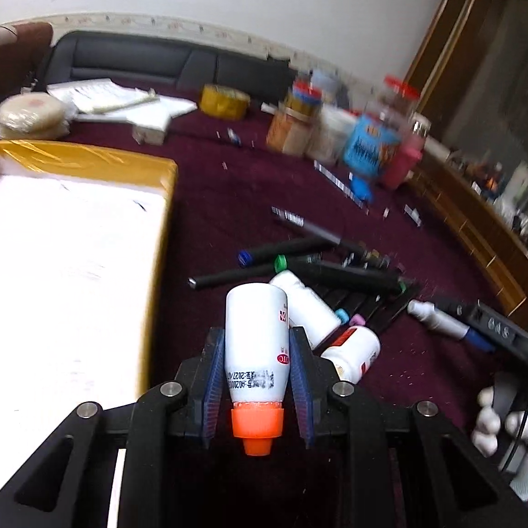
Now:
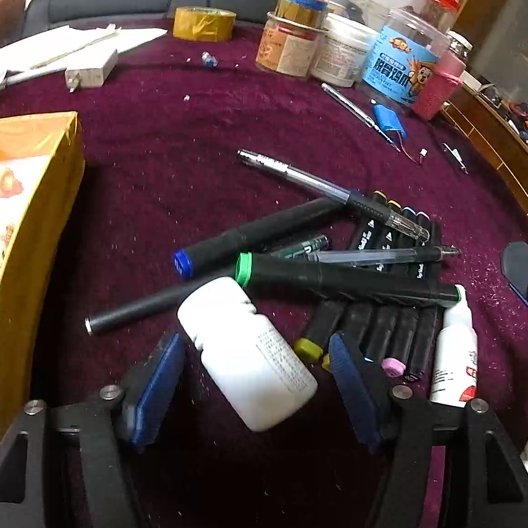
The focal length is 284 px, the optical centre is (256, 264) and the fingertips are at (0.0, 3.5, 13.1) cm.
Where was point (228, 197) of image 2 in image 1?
[261, 232]
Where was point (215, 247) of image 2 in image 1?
[261, 252]
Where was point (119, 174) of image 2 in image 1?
[192, 208]
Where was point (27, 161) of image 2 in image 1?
[141, 187]
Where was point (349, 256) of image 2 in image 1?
[340, 267]
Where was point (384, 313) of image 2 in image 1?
[371, 298]
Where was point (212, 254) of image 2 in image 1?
[261, 255]
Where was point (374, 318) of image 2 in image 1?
[366, 300]
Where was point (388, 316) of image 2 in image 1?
[373, 300]
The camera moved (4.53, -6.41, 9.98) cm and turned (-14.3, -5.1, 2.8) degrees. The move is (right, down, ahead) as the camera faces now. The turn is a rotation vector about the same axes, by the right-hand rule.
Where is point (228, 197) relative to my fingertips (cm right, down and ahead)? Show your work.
Match in image 1: (261, 232)
Lens distortion: small
With the camera's turn undone = (261, 232) rotated by (14.3, 5.1, -2.8) degrees = (284, 155)
Disparity in x = 284 − 228 = 56 px
Pixels from centre = 284 − 256 = 28 px
Depth = (focal length × move right − pixels from centre × move ahead) / disparity = (284 × 4.53 − 28 × 9.98) / 56 = (1286.52 − 279.44) / 56 = 1007.08 / 56 = 18.0 cm
Right of the camera = (x − centre x) × depth / focal length = (228 − 256) × 18.0 / 284 = -1.8 cm
Down from the camera = (y − centre y) × depth / focal length = (197 − 264) × 18.0 / 284 = -4.2 cm
From the fingertips = (right, down, depth) − fingertips = (-1.8, -4.2, 18.0) − (0.0, 3.5, 13.1) = (-1.8, -7.7, 4.9) cm
Would the fingertips close on that exact spot? no
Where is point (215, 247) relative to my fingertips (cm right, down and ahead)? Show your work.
Match in image 1: (261, 252)
Lens distortion: small
With the camera's turn undone = (261, 252) rotated by (14.3, 5.1, -2.8) degrees = (285, 178)
Disparity in x = 285 − 215 = 70 px
Pixels from centre = 285 − 256 = 29 px
Depth = (focal length × move right − pixels from centre × move ahead) / disparity = (284 × 4.53 − 29 × 9.98) / 70 = (1286.52 − 289.42) / 70 = 997.1 / 70 = 14.2 cm
Right of the camera = (x − centre x) × depth / focal length = (215 − 256) × 14.2 / 284 = -2.0 cm
Down from the camera = (y − centre y) × depth / focal length = (247 − 264) × 14.2 / 284 = -0.8 cm
From the fingertips = (right, down, depth) − fingertips = (-2.0, -0.8, 14.2) − (0.0, 3.5, 13.1) = (-2.0, -4.3, 1.1) cm
Would the fingertips close on that exact spot? no
